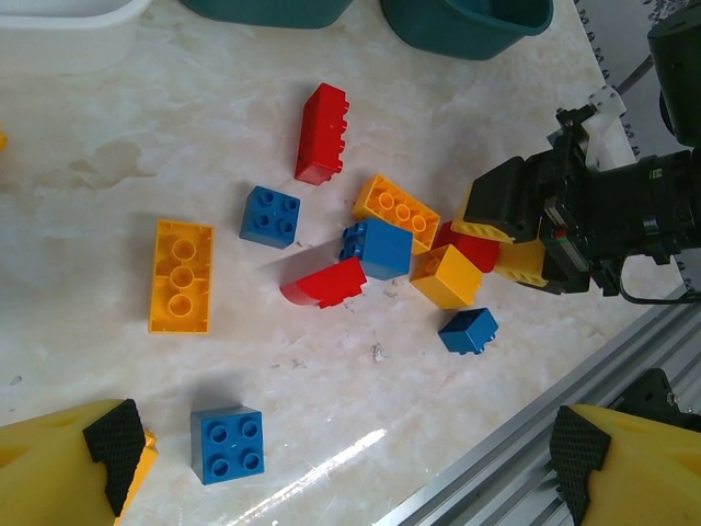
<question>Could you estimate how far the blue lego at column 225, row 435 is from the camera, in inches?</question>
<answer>I'd say 8.7 in.</answer>
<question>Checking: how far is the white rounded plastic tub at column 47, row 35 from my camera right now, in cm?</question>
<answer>Estimated at 19.9 cm.</answer>
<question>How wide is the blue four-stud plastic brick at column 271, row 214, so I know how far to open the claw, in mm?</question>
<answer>roughly 33 mm</answer>
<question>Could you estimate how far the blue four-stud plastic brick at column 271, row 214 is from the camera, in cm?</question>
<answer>Roughly 27.8 cm.</answer>
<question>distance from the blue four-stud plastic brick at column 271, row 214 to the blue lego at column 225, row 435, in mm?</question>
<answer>I get 134 mm.</answer>
